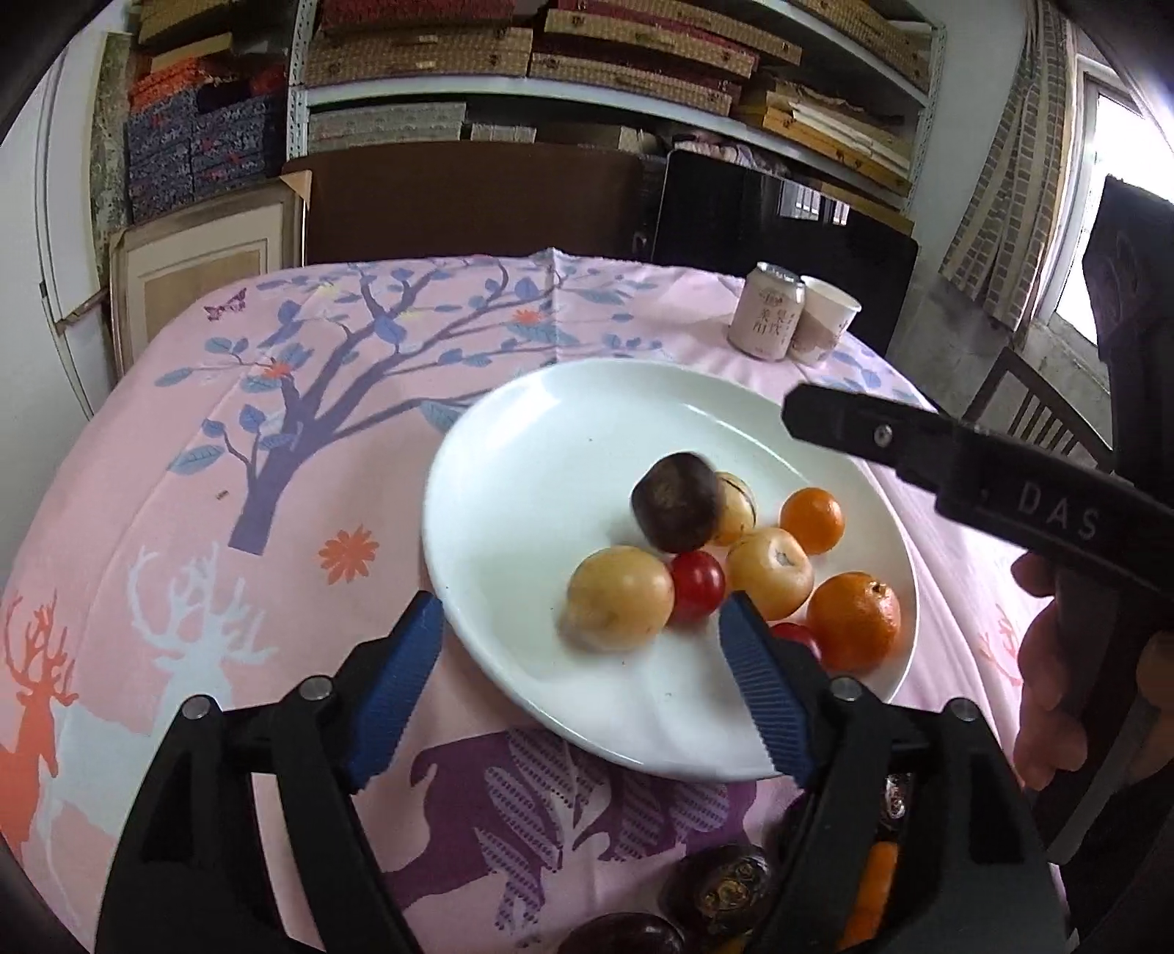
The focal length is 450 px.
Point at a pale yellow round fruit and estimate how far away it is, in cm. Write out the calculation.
Pixel: (621, 591)
Edges: (567, 589), (672, 608)
Apparent size = √((672 − 567)² + (608 − 589)²) = 107 px
Physical size ≈ 4.0 cm
Distance from the camera = focal length × physical size / apparent size = 450 × 4.0 / 107 = 16.8 cm
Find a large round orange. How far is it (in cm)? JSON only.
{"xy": [853, 610], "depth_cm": 15.9}
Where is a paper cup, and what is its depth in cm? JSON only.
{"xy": [829, 310], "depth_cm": 38.4}
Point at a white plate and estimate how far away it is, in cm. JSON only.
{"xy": [532, 478], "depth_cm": 23.4}
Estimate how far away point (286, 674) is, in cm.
14.6
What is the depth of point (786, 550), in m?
0.185
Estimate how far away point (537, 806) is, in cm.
13.1
